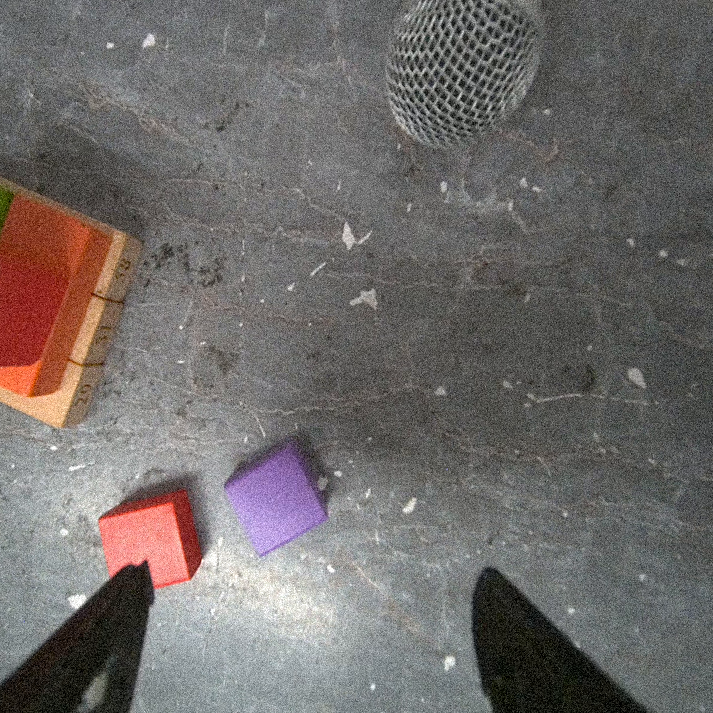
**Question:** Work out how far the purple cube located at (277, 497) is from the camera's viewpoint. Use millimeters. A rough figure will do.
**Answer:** approximately 149 mm

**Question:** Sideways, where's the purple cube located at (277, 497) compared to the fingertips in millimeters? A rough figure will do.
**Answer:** left 11 mm

